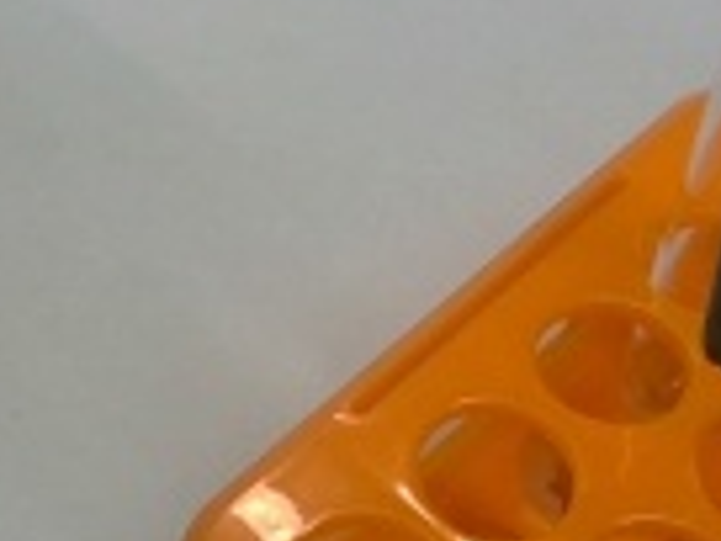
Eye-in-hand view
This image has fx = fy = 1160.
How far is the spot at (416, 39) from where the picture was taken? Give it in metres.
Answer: Its depth is about 0.275 m.
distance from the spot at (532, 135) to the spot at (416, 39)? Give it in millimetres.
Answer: Roughly 39 mm in a straight line.
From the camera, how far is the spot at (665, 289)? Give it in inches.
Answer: Roughly 6.6 in.
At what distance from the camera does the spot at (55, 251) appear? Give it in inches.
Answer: Estimated at 9.3 in.
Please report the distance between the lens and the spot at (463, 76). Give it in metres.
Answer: 0.267 m, roughly.
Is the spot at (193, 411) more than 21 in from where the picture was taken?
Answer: No
